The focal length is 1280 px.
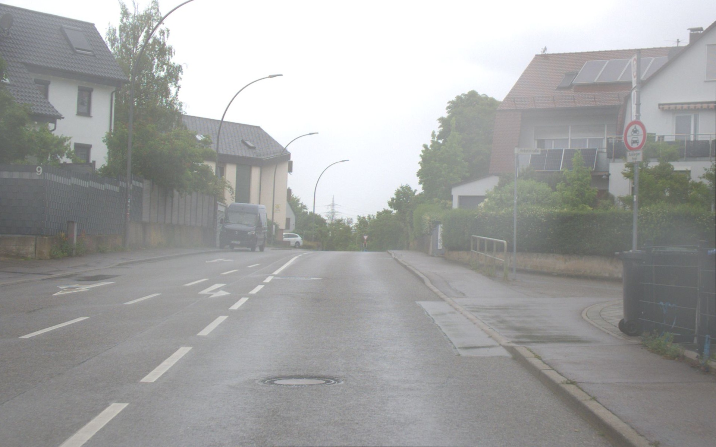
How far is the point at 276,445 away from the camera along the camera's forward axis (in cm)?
839

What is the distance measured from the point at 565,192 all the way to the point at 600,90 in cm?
1493

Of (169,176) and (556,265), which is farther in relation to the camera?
(169,176)

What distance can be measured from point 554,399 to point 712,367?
1773 mm

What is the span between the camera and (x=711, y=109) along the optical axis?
184 ft

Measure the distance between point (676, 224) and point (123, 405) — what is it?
1159 inches

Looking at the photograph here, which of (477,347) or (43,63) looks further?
(43,63)

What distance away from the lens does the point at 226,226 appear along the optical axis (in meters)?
72.6

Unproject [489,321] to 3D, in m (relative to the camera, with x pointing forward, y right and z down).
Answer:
(18.04, 1.88, 1.44)

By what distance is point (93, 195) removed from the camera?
41.7m

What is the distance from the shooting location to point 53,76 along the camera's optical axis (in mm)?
58857

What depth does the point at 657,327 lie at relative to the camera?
1418 centimetres

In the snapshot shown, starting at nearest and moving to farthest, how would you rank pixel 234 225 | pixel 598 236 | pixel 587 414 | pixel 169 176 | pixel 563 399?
pixel 587 414, pixel 563 399, pixel 598 236, pixel 169 176, pixel 234 225

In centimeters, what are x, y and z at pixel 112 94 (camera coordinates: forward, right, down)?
(6154, -1170, -596)

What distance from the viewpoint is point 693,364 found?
1223cm

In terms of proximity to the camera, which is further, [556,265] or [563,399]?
[556,265]

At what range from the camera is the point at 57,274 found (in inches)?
1176

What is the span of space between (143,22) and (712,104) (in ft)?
118

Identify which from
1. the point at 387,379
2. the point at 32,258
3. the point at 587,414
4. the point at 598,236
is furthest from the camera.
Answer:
the point at 598,236

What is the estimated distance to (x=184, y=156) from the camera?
182 ft

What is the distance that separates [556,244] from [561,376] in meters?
28.3

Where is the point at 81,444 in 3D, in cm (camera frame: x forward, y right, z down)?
(834, -179, 147)

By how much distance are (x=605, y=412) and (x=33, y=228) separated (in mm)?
29977
